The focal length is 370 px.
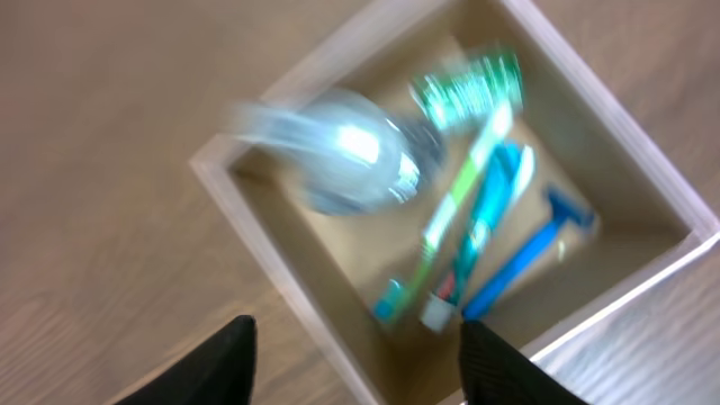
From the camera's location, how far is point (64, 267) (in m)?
0.339

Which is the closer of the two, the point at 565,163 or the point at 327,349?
the point at 327,349

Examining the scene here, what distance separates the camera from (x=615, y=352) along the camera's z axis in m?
0.265

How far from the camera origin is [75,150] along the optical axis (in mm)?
340

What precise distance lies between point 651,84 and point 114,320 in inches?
18.99

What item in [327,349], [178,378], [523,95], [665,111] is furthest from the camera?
[665,111]

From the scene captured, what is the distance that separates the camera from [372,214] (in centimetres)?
29.4

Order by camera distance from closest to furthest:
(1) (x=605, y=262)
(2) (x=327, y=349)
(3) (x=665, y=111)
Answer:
1. (2) (x=327, y=349)
2. (1) (x=605, y=262)
3. (3) (x=665, y=111)

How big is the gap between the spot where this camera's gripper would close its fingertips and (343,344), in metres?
0.113

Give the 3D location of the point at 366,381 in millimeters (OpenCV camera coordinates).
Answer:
(3, 95, 194)

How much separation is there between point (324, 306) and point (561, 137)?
0.600 ft

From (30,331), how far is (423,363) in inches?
14.48

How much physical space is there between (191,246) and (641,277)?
32.0cm

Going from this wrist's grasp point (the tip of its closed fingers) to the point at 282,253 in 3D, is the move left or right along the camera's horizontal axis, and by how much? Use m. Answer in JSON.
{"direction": "left", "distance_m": 0.044}

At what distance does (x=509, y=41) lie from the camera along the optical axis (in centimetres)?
20.6

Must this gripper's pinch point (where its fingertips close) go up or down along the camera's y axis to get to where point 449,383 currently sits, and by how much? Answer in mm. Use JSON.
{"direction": "down", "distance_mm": 70}

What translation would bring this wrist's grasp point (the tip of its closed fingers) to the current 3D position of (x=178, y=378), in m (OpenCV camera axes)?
(-0.030, -0.004, -0.033)

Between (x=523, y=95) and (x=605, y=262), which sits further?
(x=523, y=95)

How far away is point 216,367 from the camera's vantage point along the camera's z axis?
0.228ft

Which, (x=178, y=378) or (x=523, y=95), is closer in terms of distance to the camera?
(x=178, y=378)

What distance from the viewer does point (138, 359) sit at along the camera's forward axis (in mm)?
325

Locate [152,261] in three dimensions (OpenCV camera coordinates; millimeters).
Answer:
(-187, 52, 325)

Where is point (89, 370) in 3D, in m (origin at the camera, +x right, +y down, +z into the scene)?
(-0.251, 0.154, 0.333)

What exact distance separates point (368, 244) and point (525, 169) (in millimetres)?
133

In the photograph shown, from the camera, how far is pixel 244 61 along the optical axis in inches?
12.35

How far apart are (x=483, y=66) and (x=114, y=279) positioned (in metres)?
0.351

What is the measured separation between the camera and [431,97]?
199 millimetres
